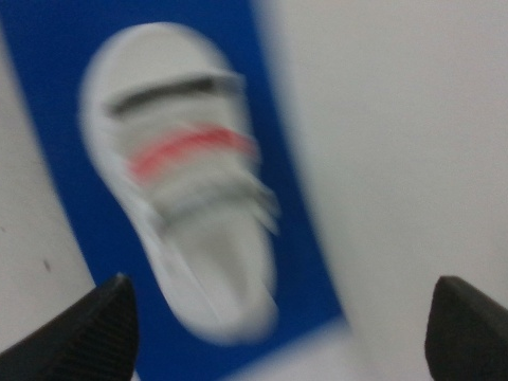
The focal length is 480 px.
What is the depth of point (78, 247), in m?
0.206
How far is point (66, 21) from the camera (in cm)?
19.5
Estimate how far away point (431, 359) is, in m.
0.117
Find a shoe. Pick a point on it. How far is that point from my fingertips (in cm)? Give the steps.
Where the fingertips would meet: at (278, 322), depth ≈ 11.9 cm
Shoe: at (173, 148), depth ≈ 19.1 cm
Forward = object depth − fingertip depth = 19.1 − 11.9 = 7.2 cm
Right of the fingertips ≈ -3.8 cm
Down from the fingertips ≈ -5.0 cm
Straight-line distance = √(forward² + right² + down²) = √(7.2² + (-3.8)² + (-5.0)²) = 9.6 cm
